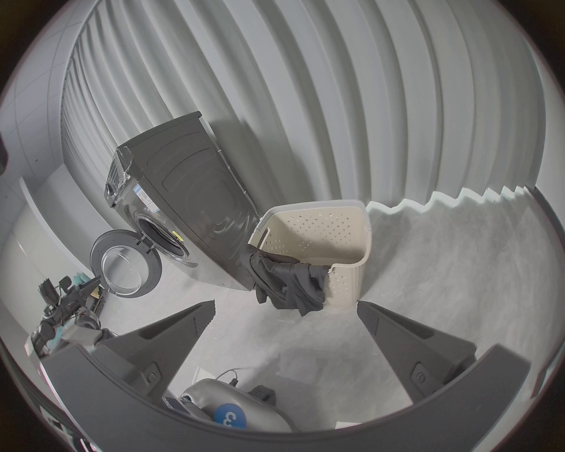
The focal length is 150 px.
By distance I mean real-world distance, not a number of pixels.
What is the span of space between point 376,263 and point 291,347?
21.08 inches

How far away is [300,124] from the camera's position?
0.639 metres

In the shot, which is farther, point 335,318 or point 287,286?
point 335,318

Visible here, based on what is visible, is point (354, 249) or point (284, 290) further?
point (354, 249)

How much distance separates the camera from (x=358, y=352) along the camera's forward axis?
0.421 metres

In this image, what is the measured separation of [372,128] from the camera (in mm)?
573

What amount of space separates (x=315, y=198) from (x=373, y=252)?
1.606 feet

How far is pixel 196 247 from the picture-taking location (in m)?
0.542

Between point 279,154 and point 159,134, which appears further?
point 279,154

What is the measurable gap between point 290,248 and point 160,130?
0.747m

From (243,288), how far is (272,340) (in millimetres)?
308

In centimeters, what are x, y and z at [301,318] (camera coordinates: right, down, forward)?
(8.0, 41.1, 60.8)

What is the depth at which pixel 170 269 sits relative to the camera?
130.2 centimetres

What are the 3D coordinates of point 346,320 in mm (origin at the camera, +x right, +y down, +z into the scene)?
(255, 383, 529)

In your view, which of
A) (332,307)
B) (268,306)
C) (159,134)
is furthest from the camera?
(268,306)

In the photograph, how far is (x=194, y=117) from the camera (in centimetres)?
52.3

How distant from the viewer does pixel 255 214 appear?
896 mm

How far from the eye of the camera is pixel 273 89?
0.573m

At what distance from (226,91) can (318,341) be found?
123.8 cm

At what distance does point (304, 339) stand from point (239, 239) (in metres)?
0.548

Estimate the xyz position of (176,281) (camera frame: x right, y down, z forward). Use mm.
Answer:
(-940, 496, 1129)

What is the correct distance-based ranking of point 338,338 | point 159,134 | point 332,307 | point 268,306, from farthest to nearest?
point 268,306
point 332,307
point 338,338
point 159,134

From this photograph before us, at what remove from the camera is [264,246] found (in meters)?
0.606
